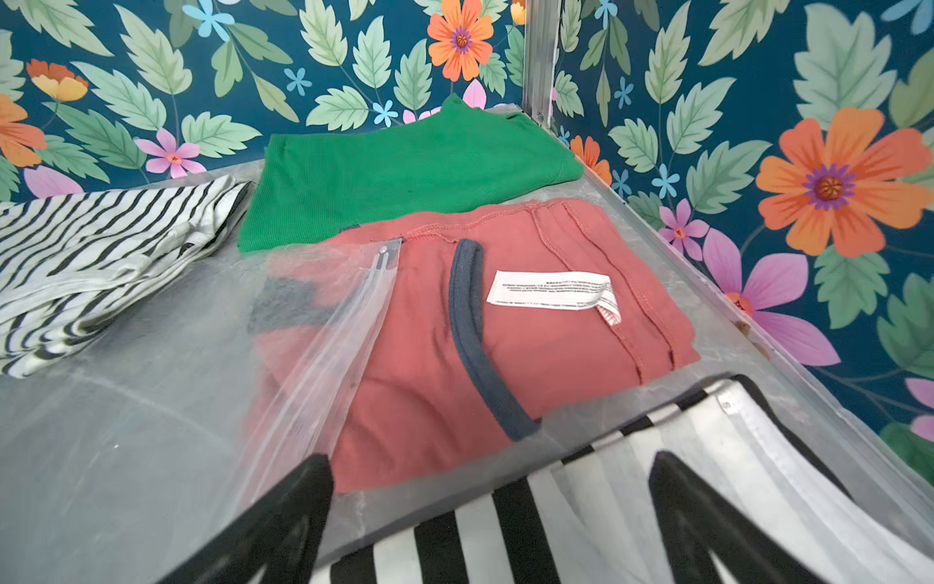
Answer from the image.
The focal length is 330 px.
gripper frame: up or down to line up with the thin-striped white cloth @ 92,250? Down
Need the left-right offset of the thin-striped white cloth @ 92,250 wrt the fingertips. Left by 0.36 meters
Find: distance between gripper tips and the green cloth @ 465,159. Approx. 0.29 meters
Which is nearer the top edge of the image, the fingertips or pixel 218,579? The fingertips
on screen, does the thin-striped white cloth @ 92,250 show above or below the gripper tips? Above
